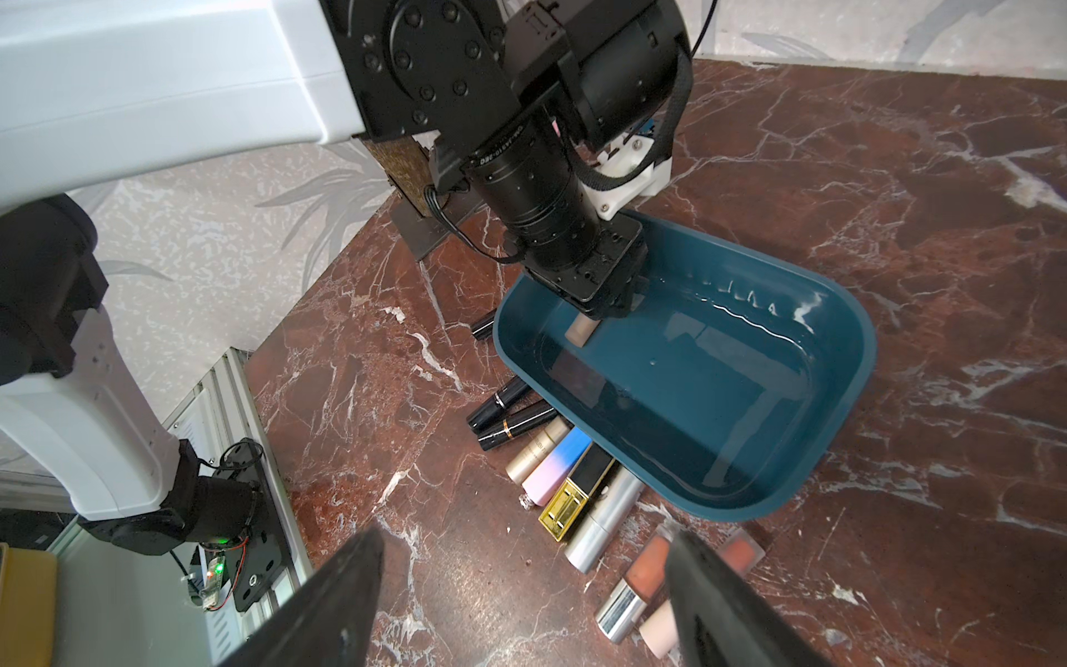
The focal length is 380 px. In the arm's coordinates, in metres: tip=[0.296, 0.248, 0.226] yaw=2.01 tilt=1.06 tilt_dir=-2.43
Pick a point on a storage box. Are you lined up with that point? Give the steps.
Storage box: pixel (854, 358)
Spot straight below the gripper: (649, 565)
Offset right in the picture ≈ 0.139 m
Offset up in the picture ≈ 0.098 m
Picture right, in the arm's axes = (cos(yaw), sin(yaw)) = (cos(2.01), sin(2.01)) = (-0.425, 0.905)
Picture up, in the arm's axes = (-sin(yaw), cos(yaw)) = (-0.905, -0.425)
Move = offset right × picture right + offset up × picture up = 0.139 × (-0.425, 0.905) + 0.098 × (-0.905, -0.425) = (-0.148, 0.084) m
New position = tip + move = (0.296, 0.248) + (-0.148, 0.084) = (0.148, 0.332) m
Distance to move = √((-0.148)² + 0.084²) = 0.170 m
Lined up (within 0.02 m)? 0.170 ≥ 0.02, so no
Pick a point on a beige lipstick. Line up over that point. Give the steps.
Beige lipstick: pixel (582, 332)
Spot straight below the gripper: (649, 565)
Offset right in the picture ≈ -0.033 m
Offset up in the picture ≈ 0.178 m
Picture right, in the arm's axes = (cos(yaw), sin(yaw)) = (cos(2.01), sin(2.01)) = (-0.425, 0.905)
Picture up, in the arm's axes = (-sin(yaw), cos(yaw)) = (-0.905, -0.425)
Move = offset right × picture right + offset up × picture up = -0.033 × (-0.425, 0.905) + 0.178 × (-0.905, -0.425) = (-0.147, -0.106) m
New position = tip + move = (0.296, 0.248) + (-0.147, -0.106) = (0.149, 0.142) m
Distance to move = √((-0.147)² + (-0.106)²) = 0.181 m
Already lined up (within 0.02 m)? 0.181 ≥ 0.02, so no
